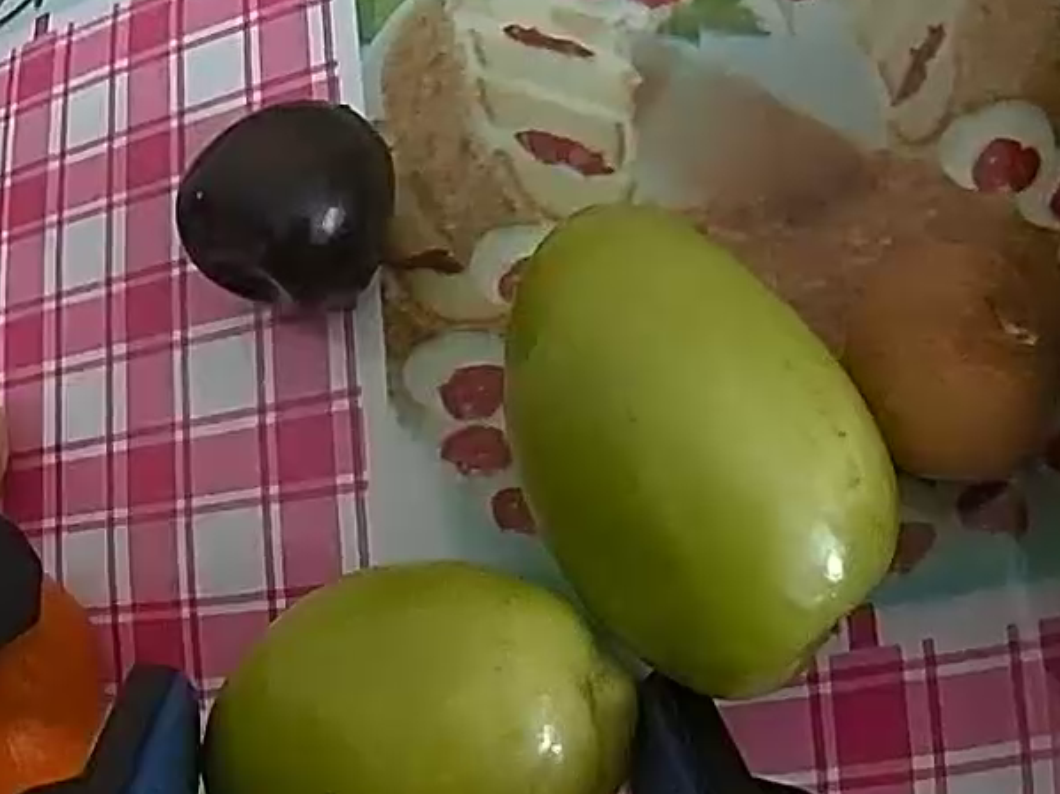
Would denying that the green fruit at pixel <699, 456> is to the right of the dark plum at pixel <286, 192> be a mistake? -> yes
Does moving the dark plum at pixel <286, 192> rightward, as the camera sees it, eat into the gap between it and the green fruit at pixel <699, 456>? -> yes
